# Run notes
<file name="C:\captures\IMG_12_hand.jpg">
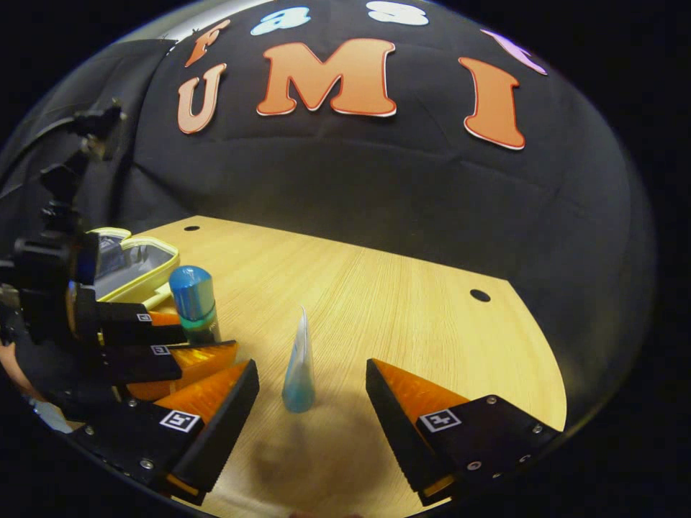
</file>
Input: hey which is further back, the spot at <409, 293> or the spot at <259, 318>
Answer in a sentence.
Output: The spot at <409, 293> is farther.
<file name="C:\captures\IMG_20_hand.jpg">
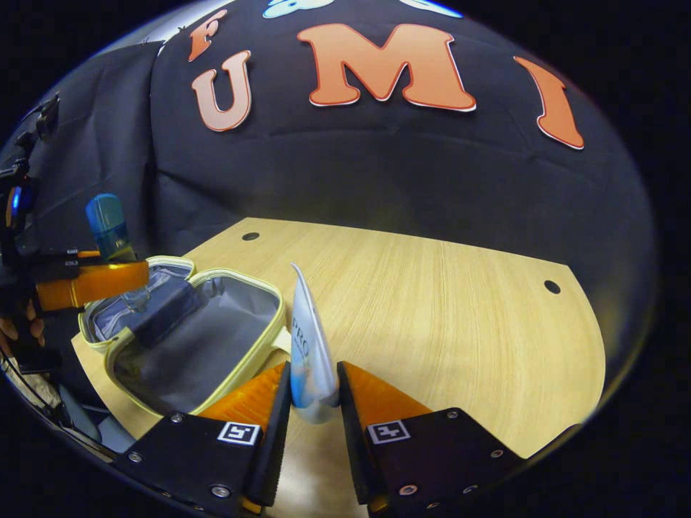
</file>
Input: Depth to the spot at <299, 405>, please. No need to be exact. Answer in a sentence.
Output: It's about 103 mm away.
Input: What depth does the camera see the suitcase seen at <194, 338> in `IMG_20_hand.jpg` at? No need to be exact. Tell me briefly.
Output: Close to 304 mm.
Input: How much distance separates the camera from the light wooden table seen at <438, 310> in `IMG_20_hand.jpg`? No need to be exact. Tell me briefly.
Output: Approximately 384 mm.
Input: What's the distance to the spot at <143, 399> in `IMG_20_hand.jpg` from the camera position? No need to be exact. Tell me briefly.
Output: Close to 169 mm.
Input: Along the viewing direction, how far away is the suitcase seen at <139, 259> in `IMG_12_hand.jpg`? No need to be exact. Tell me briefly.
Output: Depth: 356 mm.
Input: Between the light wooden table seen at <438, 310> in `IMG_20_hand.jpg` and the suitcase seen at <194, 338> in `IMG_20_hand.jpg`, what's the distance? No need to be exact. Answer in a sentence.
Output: The distance is about 428 mm.
